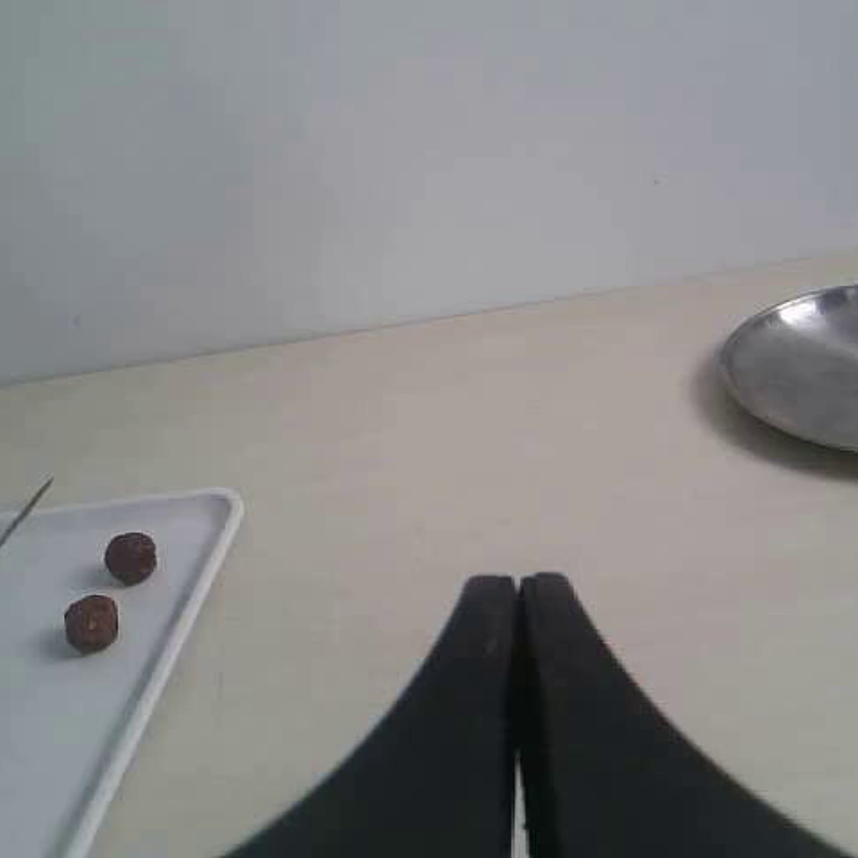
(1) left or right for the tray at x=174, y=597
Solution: In the photo, the tray at x=174, y=597 is found to the left of the gripper.
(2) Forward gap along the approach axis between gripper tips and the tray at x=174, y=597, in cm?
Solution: Looking down the gripper's axis, the fingertips are behind the tray at x=174, y=597 by 27.4 cm.
